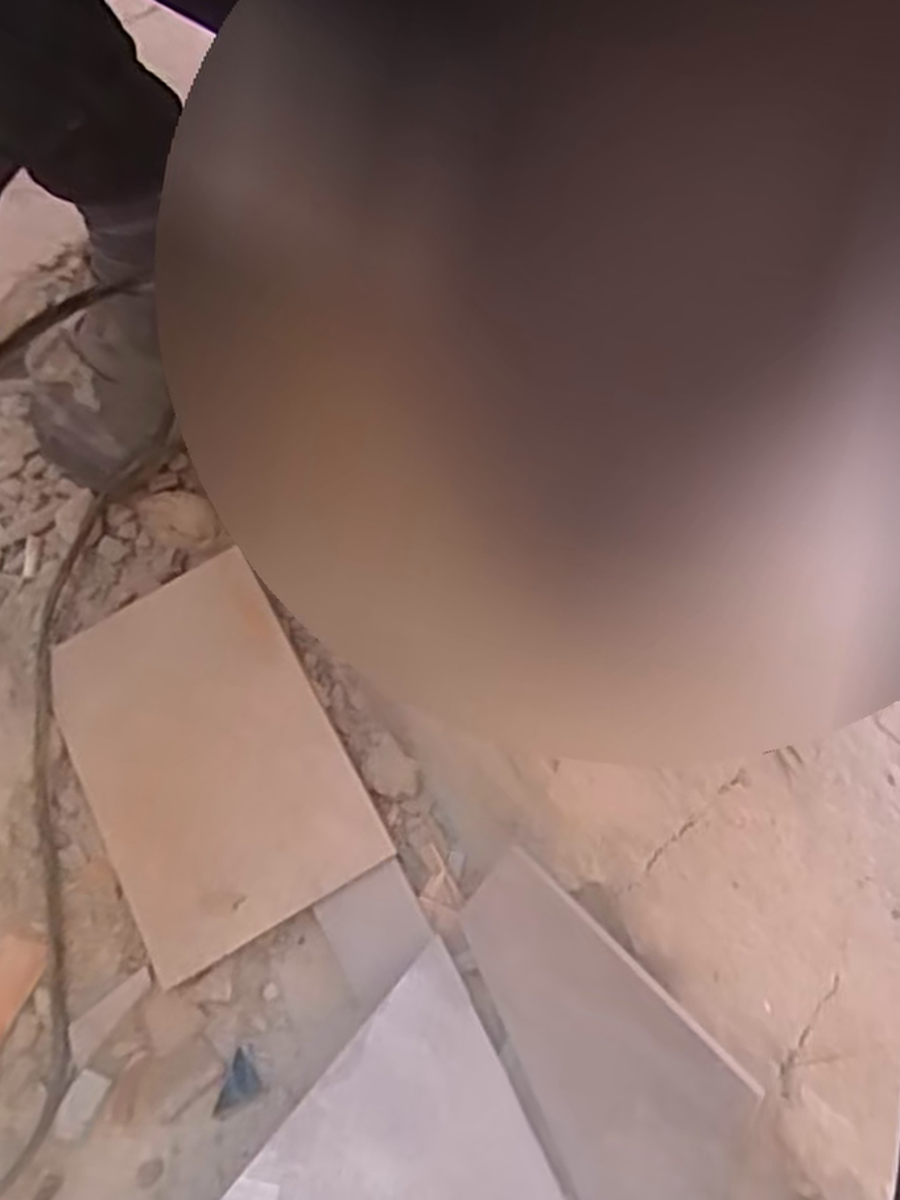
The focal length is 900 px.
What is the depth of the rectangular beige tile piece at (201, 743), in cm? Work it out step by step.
Opposite edges: (119, 609), (281, 924)
Physical size ≈ 21.3 cm
Size in the image = √((281 - 119)² + (924 - 609)²) = 354 px
Depth = focal length × physical size / size in the image = 900 × 21.3 / 354 = 54.2 cm
